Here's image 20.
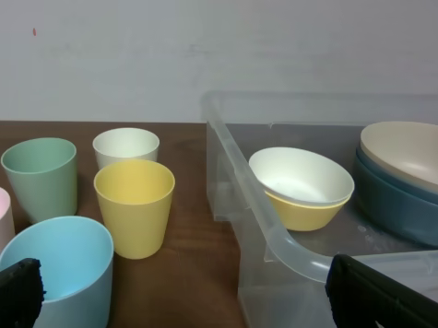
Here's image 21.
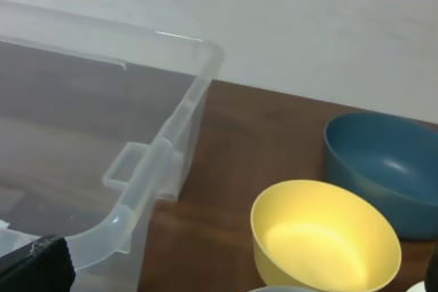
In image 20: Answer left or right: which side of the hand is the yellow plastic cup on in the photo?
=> Left.
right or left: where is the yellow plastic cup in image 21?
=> Right.
